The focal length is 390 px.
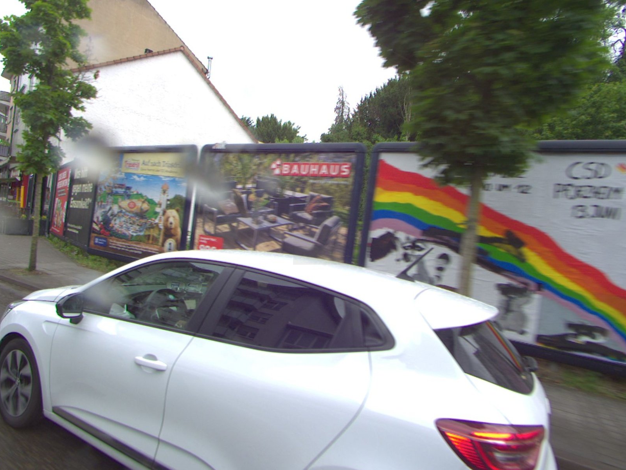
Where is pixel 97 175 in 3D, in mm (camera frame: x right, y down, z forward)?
(-5876, -1561, 10227)

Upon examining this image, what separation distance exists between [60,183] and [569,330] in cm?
1760

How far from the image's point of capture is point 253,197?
7723 millimetres

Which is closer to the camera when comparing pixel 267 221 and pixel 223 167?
pixel 267 221

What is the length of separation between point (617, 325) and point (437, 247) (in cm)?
235

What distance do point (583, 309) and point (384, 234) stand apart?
9.27ft

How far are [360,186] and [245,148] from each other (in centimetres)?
265

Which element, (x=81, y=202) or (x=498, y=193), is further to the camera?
(x=81, y=202)

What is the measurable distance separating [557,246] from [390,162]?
2640 millimetres

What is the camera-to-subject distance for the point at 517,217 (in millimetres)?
5637

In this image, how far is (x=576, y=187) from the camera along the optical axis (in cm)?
533

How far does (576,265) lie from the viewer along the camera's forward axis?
530cm

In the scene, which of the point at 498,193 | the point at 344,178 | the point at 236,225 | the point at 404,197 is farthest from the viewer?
the point at 236,225

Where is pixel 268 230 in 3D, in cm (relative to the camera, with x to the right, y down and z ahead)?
(-87, -8, 750)

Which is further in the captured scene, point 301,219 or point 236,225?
point 236,225

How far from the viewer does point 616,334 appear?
5064mm

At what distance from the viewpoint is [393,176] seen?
646 centimetres

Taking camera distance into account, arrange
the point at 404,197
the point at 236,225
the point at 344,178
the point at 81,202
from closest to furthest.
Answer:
the point at 404,197, the point at 344,178, the point at 236,225, the point at 81,202

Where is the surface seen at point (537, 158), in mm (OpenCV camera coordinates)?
(2178, -710, 3909)

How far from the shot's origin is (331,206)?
6.93 metres

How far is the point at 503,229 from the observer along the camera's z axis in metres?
5.72

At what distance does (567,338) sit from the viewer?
17.2ft

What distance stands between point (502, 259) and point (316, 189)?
10.5ft
